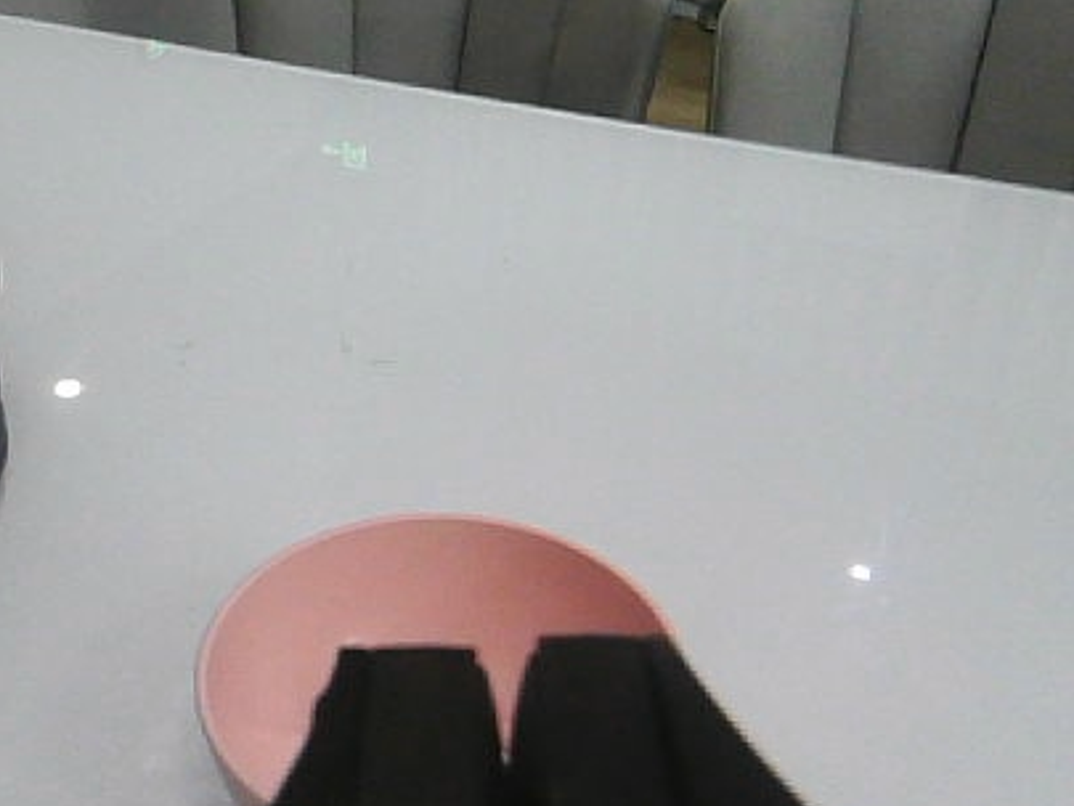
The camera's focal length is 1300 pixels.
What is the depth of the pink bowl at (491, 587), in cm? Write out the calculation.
Physical size: about 13.6 cm
Edges: (197, 700), (612, 569)
Size in the image = sqrt((612 - 197)^2 + (700 - 569)^2) = 435 px
Depth = focal length * physical size / size in the image = 1300 * 13.6 / 435 = 40.6 cm
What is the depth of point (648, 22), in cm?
124.0
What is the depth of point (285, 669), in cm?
39.8
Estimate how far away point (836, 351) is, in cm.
65.9
